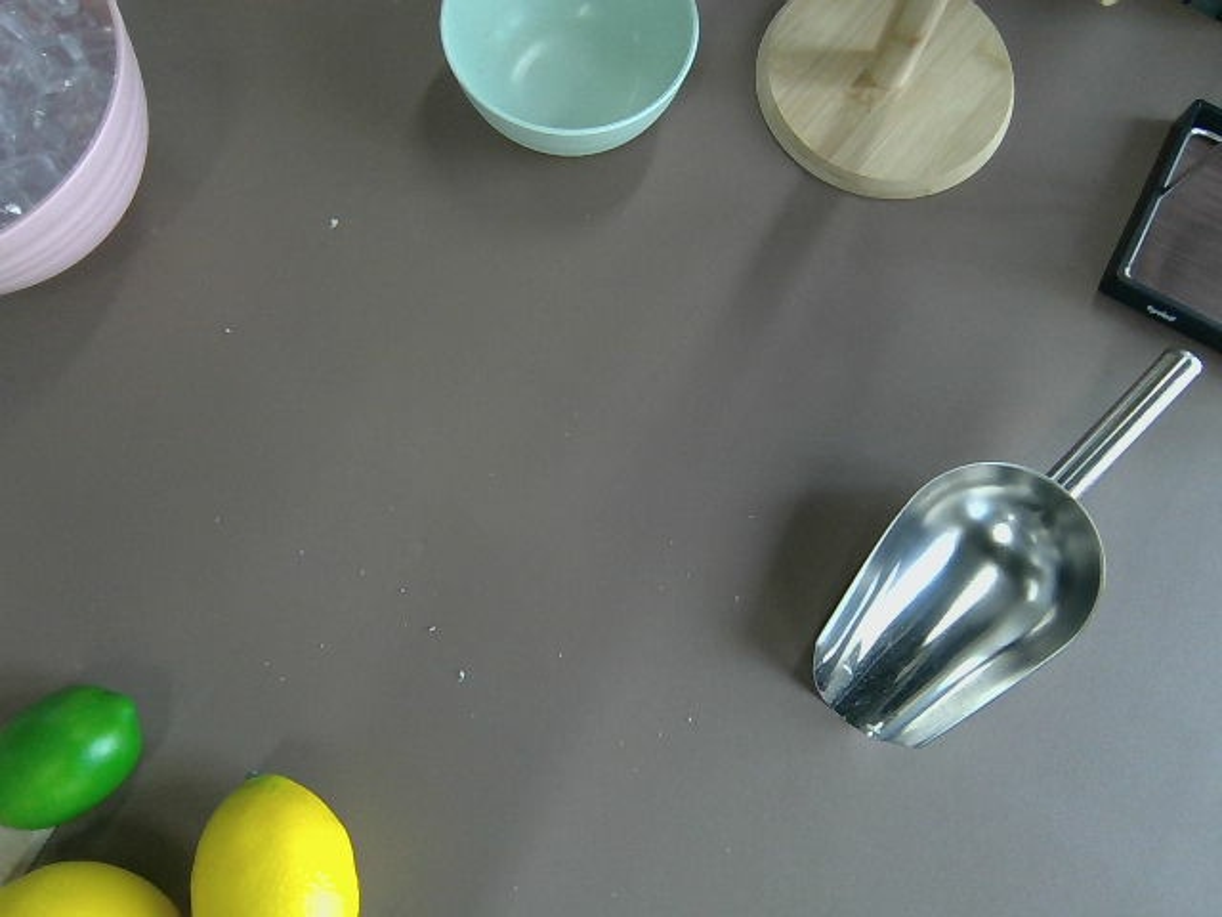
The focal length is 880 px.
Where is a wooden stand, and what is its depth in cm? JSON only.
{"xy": [884, 94], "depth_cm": 50.6}
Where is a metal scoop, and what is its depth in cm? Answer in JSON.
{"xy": [982, 577], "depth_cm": 43.1}
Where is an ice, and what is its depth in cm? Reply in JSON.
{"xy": [58, 42], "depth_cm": 43.9}
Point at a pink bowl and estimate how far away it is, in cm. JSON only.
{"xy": [79, 214], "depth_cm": 40.8}
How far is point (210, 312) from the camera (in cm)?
47.4
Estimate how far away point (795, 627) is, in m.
0.443
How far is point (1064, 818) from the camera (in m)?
0.425
